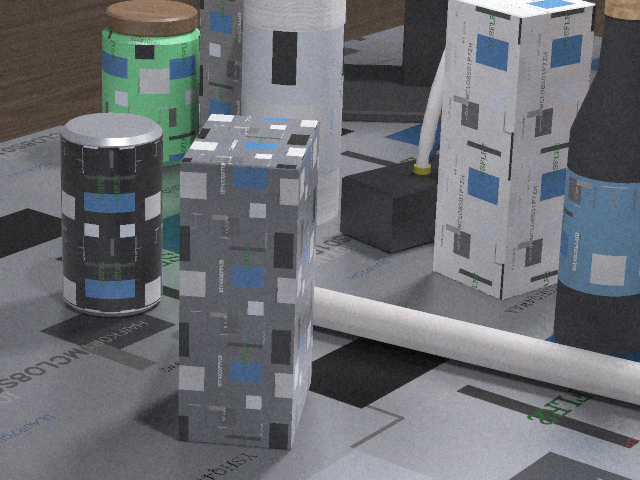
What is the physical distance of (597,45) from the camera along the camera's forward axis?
1.94 m

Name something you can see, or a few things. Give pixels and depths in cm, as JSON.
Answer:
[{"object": "box", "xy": [508, 139], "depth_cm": 120.3}, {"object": "can", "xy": [112, 213], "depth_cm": 116.2}]

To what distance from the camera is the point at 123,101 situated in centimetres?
147.2

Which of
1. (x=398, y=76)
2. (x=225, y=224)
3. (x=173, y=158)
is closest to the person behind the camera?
(x=225, y=224)

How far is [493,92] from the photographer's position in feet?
3.95

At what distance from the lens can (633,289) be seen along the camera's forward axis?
45.13 inches

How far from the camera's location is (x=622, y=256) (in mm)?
1135

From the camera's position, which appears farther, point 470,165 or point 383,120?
point 383,120

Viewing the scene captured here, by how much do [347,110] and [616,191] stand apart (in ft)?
1.78

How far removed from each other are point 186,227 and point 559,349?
0.26 metres

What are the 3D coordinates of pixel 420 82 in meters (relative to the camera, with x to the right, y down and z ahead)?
(0.095, -0.149, 1.717)

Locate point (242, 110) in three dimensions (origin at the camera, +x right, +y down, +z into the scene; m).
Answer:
(-0.058, -0.097, 1.363)

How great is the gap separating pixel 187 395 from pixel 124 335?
16.0 centimetres

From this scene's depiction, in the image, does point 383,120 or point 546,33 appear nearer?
point 546,33

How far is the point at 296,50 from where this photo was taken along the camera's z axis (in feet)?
4.32

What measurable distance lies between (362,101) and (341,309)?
20.84 inches

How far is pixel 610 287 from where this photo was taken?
1.14m

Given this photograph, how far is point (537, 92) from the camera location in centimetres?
120.2
